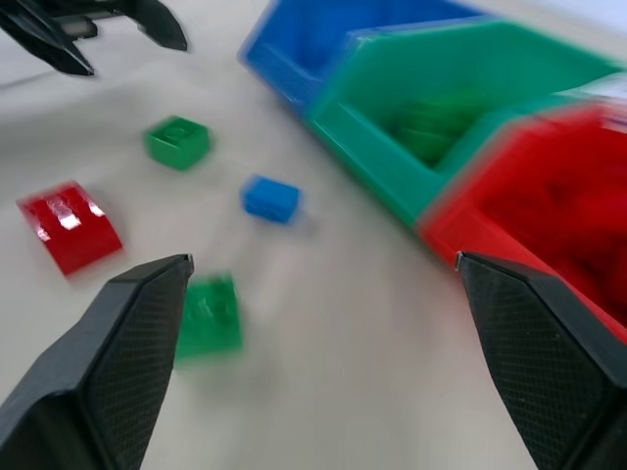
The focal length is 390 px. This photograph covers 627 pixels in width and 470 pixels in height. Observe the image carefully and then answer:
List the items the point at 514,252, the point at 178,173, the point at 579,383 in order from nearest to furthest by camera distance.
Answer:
the point at 579,383 < the point at 514,252 < the point at 178,173

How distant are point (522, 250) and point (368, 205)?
10.4cm

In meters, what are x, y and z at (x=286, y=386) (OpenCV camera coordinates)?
(-0.010, 0.067, 0.169)

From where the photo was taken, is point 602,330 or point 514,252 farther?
point 514,252

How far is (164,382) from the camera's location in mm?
81

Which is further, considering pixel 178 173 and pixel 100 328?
pixel 178 173

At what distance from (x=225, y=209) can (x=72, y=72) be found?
0.391ft

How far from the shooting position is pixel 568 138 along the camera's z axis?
0.194m

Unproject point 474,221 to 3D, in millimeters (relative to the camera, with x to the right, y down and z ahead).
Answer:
(79, -6, 184)

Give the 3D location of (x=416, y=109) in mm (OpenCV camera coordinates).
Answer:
(80, -93, 286)

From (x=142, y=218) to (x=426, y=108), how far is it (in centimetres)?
21.2

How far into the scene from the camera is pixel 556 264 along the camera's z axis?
0.639 ft

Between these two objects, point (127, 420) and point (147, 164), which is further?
point (147, 164)

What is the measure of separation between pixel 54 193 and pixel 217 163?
110mm

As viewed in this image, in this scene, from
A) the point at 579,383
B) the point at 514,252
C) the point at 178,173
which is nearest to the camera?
the point at 579,383

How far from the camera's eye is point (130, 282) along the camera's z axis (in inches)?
2.92

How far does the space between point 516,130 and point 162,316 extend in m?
0.172

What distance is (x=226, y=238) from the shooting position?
23.4 cm

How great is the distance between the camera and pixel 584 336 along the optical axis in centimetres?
6.2

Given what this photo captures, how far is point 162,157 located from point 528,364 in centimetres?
24.8

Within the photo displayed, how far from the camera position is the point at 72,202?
20.6 cm

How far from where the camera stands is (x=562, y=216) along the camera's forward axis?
199mm

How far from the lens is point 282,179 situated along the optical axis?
0.895ft
